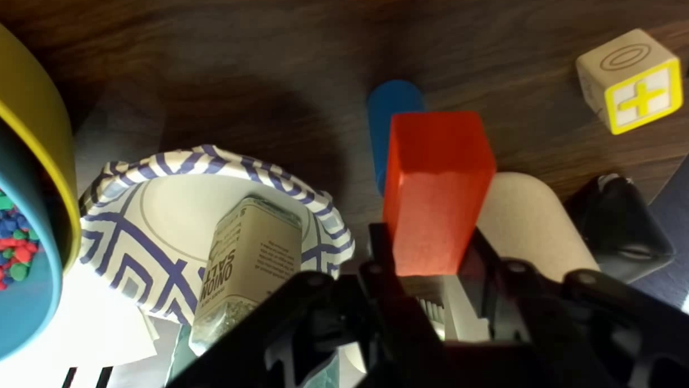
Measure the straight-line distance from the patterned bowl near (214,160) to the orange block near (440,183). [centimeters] It's about 10.5 centimeters.
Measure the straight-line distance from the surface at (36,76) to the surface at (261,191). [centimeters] It's about 11.6 centimeters.
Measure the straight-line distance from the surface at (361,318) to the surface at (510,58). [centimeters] It's about 14.1 centimeters.
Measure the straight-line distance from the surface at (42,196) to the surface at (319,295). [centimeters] It's about 12.5 centimeters.
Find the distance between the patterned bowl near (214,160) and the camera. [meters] The depth is 0.184 meters.
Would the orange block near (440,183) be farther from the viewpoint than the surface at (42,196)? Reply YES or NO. NO
